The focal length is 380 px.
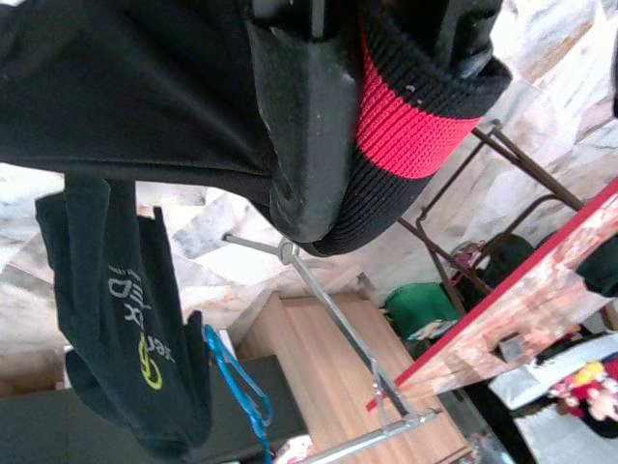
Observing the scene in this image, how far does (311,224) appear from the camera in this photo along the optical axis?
8.6cm

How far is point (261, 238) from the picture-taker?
4.422ft

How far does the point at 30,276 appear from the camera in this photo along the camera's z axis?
1.07 m

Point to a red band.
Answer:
(407, 116)

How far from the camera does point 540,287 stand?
0.87 meters

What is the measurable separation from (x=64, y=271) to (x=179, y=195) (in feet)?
1.83

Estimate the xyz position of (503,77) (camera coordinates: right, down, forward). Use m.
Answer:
(0.032, -0.026, 0.063)

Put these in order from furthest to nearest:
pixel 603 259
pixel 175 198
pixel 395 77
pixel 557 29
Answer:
pixel 557 29 > pixel 175 198 > pixel 603 259 > pixel 395 77

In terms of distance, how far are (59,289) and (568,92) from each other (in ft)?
6.14

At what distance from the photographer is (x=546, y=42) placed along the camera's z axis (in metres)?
1.32

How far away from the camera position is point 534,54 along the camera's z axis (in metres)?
1.33

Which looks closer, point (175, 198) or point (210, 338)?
point (210, 338)

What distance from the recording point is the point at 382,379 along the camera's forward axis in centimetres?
86.9

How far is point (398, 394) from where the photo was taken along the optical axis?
85.2cm

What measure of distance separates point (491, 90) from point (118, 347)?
1.882ft

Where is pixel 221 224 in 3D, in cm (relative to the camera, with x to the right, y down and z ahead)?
(-27.5, -4.1, 121.6)

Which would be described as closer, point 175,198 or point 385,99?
point 385,99
